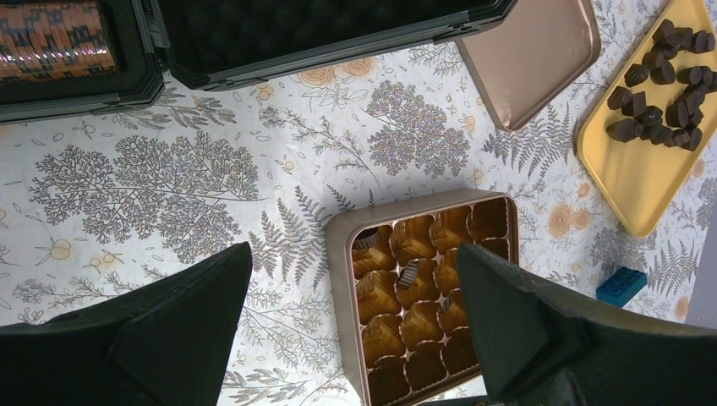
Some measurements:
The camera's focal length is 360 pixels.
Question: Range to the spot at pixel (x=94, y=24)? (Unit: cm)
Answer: Its depth is about 20.0 centimeters.

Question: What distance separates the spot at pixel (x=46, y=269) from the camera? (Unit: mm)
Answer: About 261 millimeters.

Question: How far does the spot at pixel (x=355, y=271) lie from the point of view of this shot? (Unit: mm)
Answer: 344 millimeters, roughly.

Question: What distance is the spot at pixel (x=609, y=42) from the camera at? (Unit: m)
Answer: 0.462 meters or so.

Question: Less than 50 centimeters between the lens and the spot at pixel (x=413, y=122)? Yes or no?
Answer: yes

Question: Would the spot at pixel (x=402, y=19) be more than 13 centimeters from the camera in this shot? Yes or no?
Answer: yes

